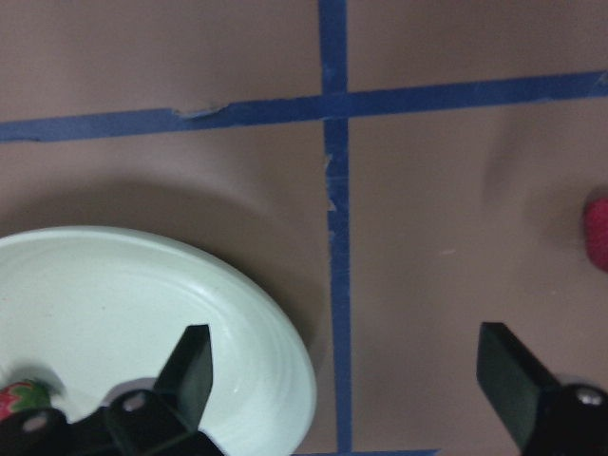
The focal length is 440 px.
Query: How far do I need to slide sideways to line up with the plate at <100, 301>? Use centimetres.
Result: Left by 11.4 cm
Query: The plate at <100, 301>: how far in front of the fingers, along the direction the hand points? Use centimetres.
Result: 5.1 cm
